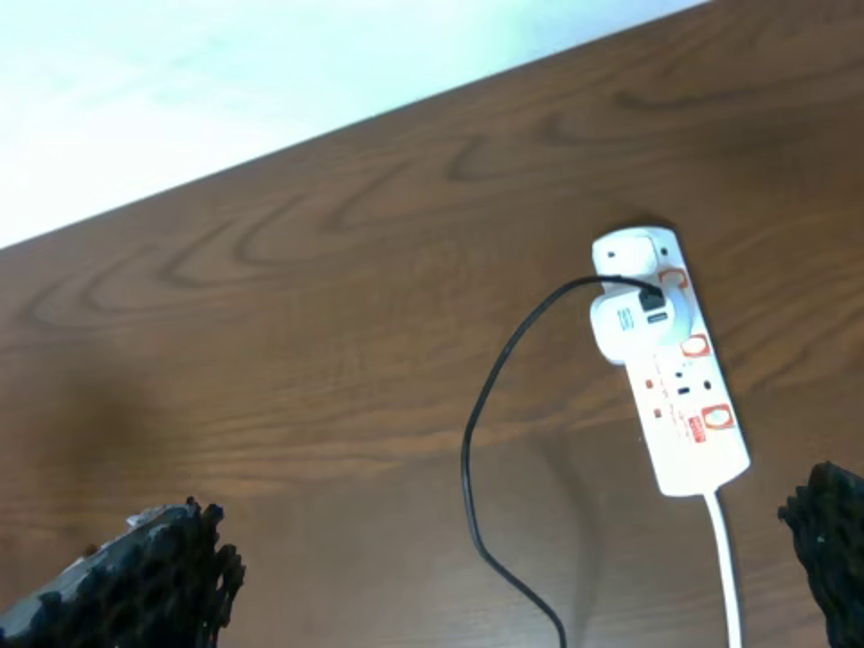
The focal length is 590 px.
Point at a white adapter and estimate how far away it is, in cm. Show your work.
Location: (652, 332)
Endpoints: (617, 231), (732, 570)
Size in pixels = √((732 - 617)² + (570 - 231)²) = 358 px
Actual size ≈ 26.3 cm
Distance from the camera = focal length × actual size / size in pixels = 590 × 26.3 / 358 = 43.3 cm
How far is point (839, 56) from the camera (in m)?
0.493
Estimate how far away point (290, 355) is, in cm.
55.7
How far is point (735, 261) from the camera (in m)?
0.471
